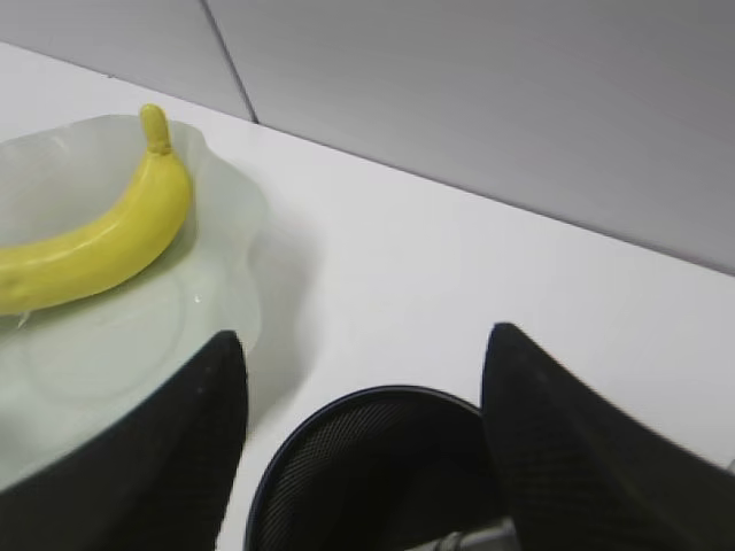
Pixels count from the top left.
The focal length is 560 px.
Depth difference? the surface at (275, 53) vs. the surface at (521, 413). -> 224 mm
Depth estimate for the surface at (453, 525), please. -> 202 mm
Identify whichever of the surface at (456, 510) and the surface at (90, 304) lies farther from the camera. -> The surface at (90, 304)
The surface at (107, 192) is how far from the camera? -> 342 mm
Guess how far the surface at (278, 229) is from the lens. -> 329 mm
